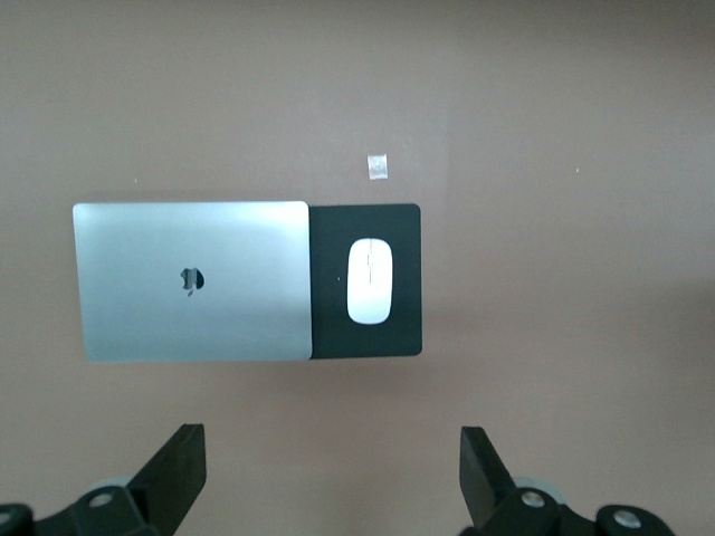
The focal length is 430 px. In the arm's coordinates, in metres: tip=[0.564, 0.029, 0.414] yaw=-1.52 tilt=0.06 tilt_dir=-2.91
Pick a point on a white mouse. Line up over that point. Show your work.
White mouse: pixel (371, 254)
Spot straight below the gripper: (350, 274)
Error right in the picture ≈ 0.028 m
Error up in the picture ≈ 0.028 m
Picture right, in the arm's axes = (cos(yaw), sin(yaw)) = (cos(-1.52), sin(-1.52)) = (0.051, -0.999)
Picture up, in the arm's axes = (-sin(yaw), cos(yaw)) = (0.999, 0.051)
Move = error right * picture right + error up * picture up = 0.028 * (0.051, -0.999) + 0.028 * (0.999, 0.051) = (0.029, -0.027) m
Goal = tip + move = (0.564, 0.029) + (0.029, -0.027) = (0.593, 0.002) m
Length of the move = sqrt(0.029^2 + (-0.027)^2) = 0.040 m
Lined up before moving (within 0.02 m)? 0.040 >= 0.02, so no
